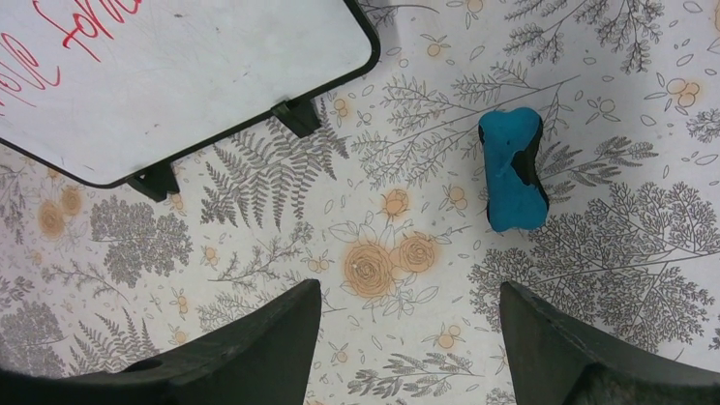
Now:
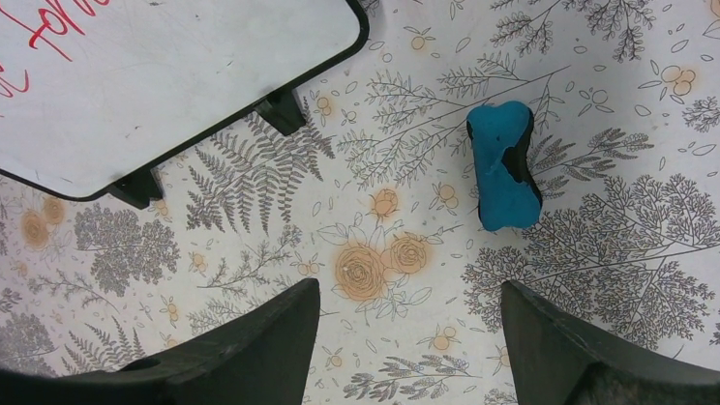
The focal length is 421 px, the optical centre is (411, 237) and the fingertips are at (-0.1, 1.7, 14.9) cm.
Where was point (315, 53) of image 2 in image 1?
[328, 70]
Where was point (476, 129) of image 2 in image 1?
[487, 133]
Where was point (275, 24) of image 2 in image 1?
[290, 41]
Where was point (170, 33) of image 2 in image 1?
[192, 42]
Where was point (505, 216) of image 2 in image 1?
[513, 217]
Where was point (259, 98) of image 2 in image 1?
[275, 104]
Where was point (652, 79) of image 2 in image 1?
[658, 91]
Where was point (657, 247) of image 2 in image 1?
[659, 253]
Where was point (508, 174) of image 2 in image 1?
[516, 176]
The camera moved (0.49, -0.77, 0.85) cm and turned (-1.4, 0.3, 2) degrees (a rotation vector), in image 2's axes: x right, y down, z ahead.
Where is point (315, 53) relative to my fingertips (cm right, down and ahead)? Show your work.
In image 1: (328, 70)
Lens distortion: small
Corrected for the turn = (328, 70) rotated by (1.4, -0.3, -2) degrees = (319, 61)
Shift in y = 61 - 53 = 8 px, too small to triangulate
Depth by eye ≈ 24.9 cm
Right of the camera = (x - centre x) × depth / focal length = (315 - 411) × 24.9 / 421 = -5.7 cm
Down from the camera = (y - centre y) × depth / focal length = (53 - 237) × 24.9 / 421 = -10.9 cm
From the fingertips = (right, down, depth) - fingertips = (-5.7, -10.9, 24.9) - (-0.1, 1.7, 14.9) = (-5.6, -12.6, 10.0) cm
Would closing now pinch that exact spot? no
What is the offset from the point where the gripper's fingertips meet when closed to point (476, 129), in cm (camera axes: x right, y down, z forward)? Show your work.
In image 1: (487, 133)
Lens distortion: small
Corrected for the turn = (487, 133) rotated by (1.4, -0.3, -2) degrees = (481, 120)
Shift in y = 120 - 129 = -9 px, too small to triangulate
Depth by eye ≈ 24.2 cm
Right of the camera = (x - centre x) × depth / focal length = (476 - 411) × 24.2 / 421 = 3.7 cm
Down from the camera = (y - centre y) × depth / focal length = (129 - 237) × 24.2 / 421 = -6.2 cm
From the fingertips = (right, down, depth) - fingertips = (3.7, -6.2, 24.2) - (-0.1, 1.7, 14.9) = (3.8, -7.9, 9.3) cm
Would closing now pinch that exact spot? no
